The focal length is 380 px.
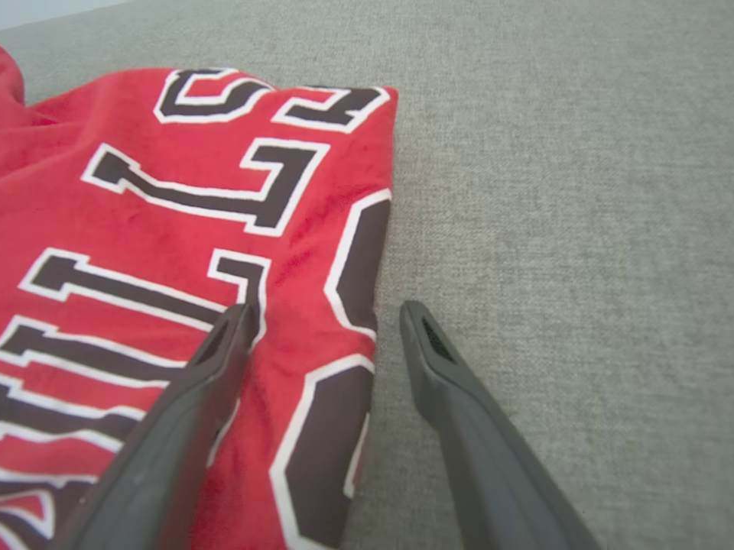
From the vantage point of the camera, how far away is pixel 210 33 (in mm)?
221

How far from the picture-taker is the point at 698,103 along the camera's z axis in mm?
128

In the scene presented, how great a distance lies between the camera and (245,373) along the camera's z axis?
0.088 m

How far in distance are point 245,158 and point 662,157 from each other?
12.3 cm

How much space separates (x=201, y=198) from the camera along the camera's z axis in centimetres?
10.7

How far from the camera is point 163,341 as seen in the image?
0.297 ft

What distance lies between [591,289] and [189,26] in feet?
0.881

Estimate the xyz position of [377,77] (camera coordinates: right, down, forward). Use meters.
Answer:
(0.004, -0.082, 0.162)

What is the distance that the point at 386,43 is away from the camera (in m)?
0.178

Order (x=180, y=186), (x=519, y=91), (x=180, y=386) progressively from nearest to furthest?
(x=180, y=386) → (x=180, y=186) → (x=519, y=91)

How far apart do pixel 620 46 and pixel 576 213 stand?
8.7 cm

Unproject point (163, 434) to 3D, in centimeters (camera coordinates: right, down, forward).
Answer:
(-3.7, 2.9, 6.3)

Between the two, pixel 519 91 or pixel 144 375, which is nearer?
pixel 144 375

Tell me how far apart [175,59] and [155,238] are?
161 millimetres

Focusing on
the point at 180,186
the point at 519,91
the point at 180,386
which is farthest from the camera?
the point at 519,91

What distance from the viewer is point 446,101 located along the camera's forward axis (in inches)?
5.76

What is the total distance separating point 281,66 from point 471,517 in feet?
0.633

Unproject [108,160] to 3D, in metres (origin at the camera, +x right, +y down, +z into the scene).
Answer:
(-0.076, -0.034, 0.107)

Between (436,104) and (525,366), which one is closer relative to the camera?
(525,366)

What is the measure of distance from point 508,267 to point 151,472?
95mm

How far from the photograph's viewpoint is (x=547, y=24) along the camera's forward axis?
166 millimetres

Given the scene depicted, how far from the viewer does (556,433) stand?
0.084m
